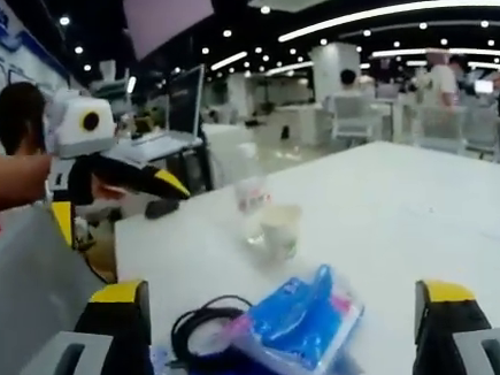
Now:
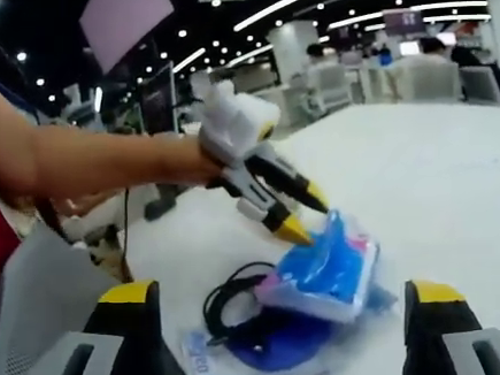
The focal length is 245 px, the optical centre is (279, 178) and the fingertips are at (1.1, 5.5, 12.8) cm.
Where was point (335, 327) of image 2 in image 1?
out of view
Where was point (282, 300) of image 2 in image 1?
[246, 348]
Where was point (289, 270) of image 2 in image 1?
[262, 317]
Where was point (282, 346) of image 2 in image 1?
out of view
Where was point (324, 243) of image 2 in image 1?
[307, 296]
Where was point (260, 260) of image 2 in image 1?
[240, 295]
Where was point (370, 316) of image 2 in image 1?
out of view
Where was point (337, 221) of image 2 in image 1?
[326, 276]
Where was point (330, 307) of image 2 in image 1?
[290, 369]
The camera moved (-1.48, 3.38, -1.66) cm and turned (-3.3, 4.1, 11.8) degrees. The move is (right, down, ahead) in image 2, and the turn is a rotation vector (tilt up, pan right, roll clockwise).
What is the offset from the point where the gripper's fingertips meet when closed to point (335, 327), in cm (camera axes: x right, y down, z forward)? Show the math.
Same point in image 1: out of view, so can't triangulate
Depth by eye ~ 20.0 cm
Right of the camera ~ 5.4 cm
Down from the camera ~ 14.4 cm
From the fingertips = (right, down, depth) - fingertips = (5.4, 14.4, 20.0) - (1.1, 5.5, 12.8) = (4.3, 8.9, 7.2) cm
Between the fingers? no
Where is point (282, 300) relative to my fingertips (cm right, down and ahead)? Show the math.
Same point in image 1: (246, 348)
Lens distortion: too large to triangulate
Depth by eye ~ 20.1 cm
Right of the camera ~ 0.2 cm
Down from the camera ~ 11.1 cm
From the fingertips = (right, down, depth) - fingertips = (0.2, 11.1, 20.1) - (1.1, 5.5, 12.8) = (-0.9, 5.6, 7.3) cm
Between the fingers? no
